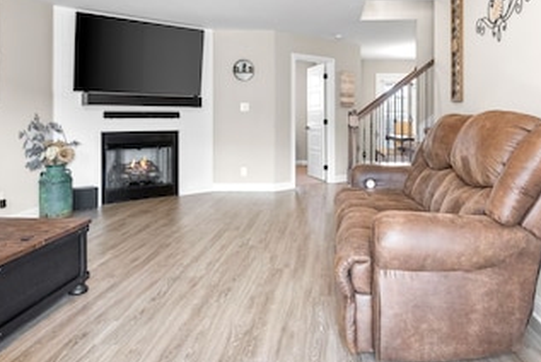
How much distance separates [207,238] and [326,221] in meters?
1.24

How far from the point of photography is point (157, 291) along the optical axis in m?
3.01

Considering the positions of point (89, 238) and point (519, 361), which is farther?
point (89, 238)

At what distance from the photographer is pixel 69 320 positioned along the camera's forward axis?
2.67 meters

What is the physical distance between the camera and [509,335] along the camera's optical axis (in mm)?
1939

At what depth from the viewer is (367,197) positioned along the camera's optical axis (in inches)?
127

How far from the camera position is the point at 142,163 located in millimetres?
6162

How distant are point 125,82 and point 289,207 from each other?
246cm

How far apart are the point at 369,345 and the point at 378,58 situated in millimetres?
8171

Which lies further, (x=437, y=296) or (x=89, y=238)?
(x=89, y=238)

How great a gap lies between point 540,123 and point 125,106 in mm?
4954

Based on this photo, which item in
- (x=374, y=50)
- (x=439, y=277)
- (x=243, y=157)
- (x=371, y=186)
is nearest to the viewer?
(x=439, y=277)

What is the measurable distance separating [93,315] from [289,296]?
3.52ft

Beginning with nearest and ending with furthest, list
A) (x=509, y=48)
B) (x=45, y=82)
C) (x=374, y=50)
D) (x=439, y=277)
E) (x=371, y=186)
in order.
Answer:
(x=439, y=277) < (x=509, y=48) < (x=371, y=186) < (x=45, y=82) < (x=374, y=50)

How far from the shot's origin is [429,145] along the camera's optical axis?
125 inches

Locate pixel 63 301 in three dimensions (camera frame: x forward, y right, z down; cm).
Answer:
(292, -117, 66)

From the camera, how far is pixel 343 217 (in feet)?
8.83

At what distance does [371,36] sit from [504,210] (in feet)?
17.9

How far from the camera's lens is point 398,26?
5917 millimetres

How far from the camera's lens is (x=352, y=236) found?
222 centimetres

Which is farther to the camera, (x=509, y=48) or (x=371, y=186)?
(x=371, y=186)

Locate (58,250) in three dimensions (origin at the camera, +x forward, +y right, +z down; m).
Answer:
(2.79, -1.16, 0.36)

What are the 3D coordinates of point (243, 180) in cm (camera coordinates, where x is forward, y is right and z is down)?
(658, -34, -6)
